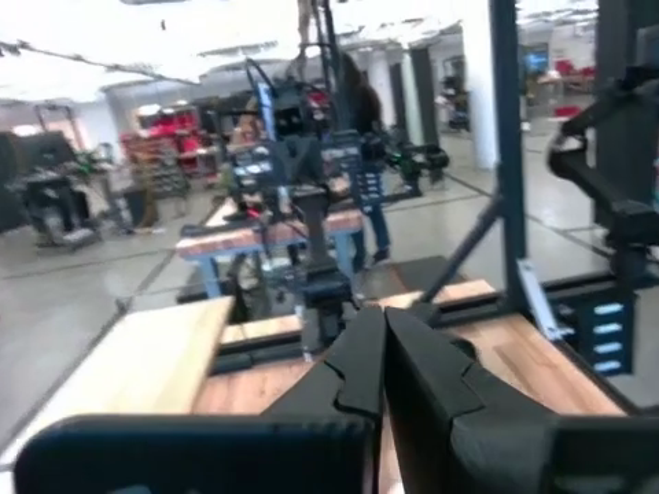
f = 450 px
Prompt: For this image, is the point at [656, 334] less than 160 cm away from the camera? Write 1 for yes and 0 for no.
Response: 0

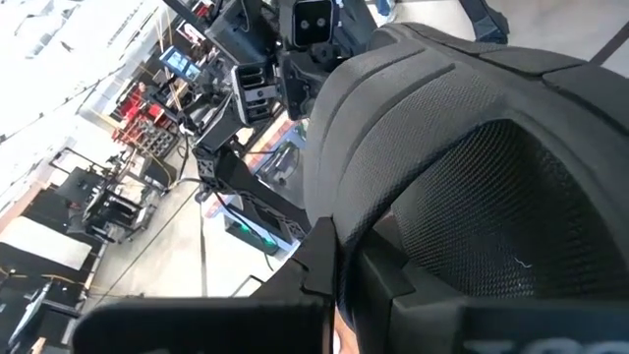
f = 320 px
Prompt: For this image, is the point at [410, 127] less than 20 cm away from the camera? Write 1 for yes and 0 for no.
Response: 1

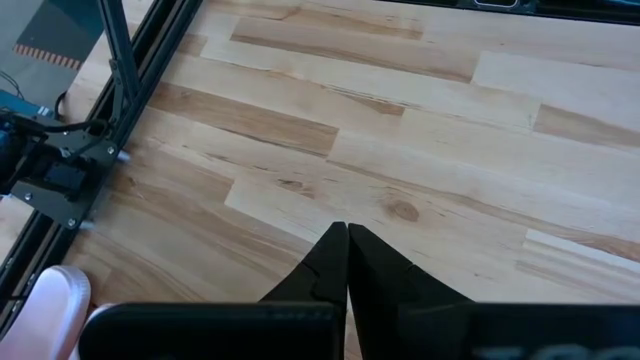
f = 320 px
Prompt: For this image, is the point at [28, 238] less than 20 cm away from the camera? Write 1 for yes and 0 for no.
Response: 0

